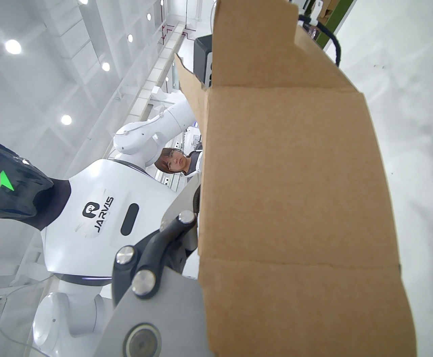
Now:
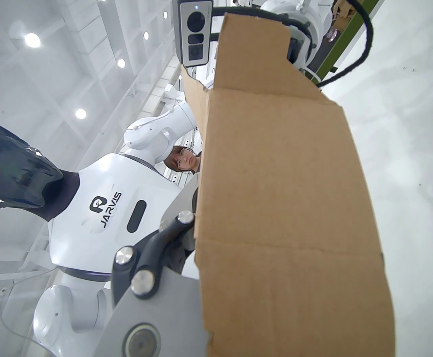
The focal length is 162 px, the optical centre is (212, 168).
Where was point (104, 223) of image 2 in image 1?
[98, 228]
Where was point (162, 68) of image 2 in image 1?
[148, 70]
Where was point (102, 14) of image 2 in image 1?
[84, 17]
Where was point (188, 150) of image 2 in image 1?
[178, 152]
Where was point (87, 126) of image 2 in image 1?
[74, 132]
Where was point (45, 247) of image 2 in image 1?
[37, 260]
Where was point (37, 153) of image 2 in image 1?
[25, 162]
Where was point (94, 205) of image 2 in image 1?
[87, 211]
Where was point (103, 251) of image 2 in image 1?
[98, 255]
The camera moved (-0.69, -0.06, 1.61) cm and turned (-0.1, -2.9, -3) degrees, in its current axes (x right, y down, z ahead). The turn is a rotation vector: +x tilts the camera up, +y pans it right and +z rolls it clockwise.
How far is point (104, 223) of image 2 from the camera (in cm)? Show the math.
Same point in image 1: (98, 228)
Lens distortion: too large to triangulate
Depth ≈ 30.3 cm
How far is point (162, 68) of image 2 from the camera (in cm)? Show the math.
Same point in image 1: (148, 70)
Lens distortion: small
With the camera's turn undone = (148, 70) rotated by (0.1, 2.9, 3) degrees = (162, 68)
Shift in x = 162 - 162 = 0 px, too small to triangulate
Depth ≈ 586.0 cm
